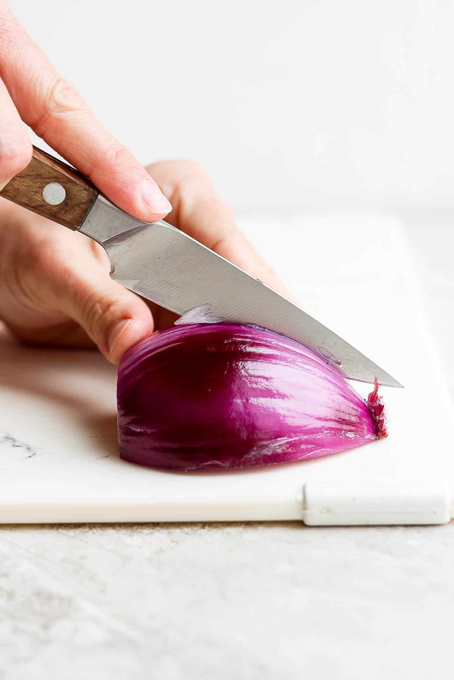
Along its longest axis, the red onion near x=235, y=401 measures seventy-five millimetres.
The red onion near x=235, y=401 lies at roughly three hundred twenty-nine millimetres from the camera.
